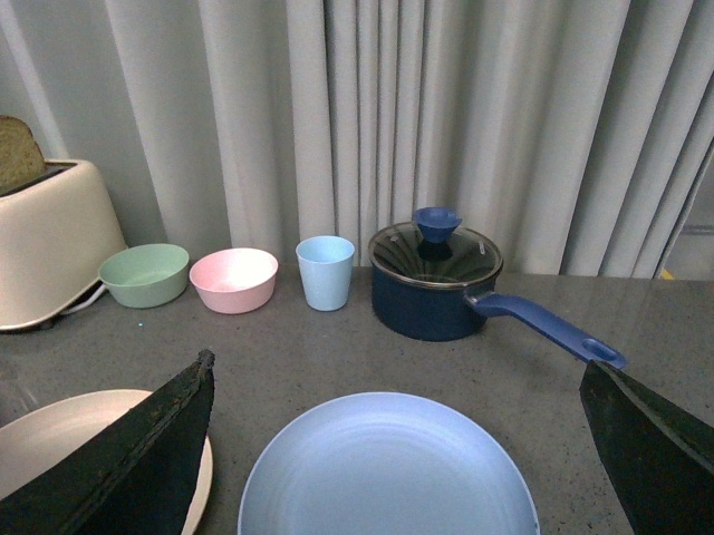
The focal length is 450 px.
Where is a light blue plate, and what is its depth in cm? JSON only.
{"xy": [385, 469], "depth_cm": 38.2}
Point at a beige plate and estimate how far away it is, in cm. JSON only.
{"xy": [67, 436], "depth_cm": 39.8}
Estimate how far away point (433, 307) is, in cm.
51.2
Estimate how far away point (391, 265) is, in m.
0.537
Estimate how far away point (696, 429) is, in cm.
7.4
